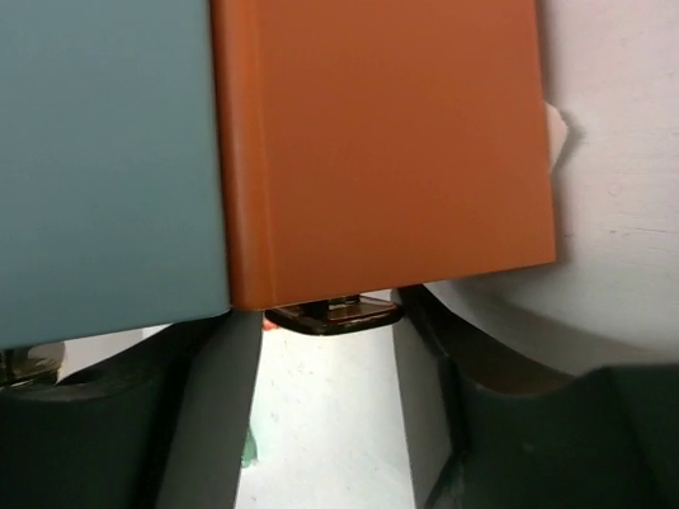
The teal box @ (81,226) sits 9 centimeters from the gripper's fingertips.
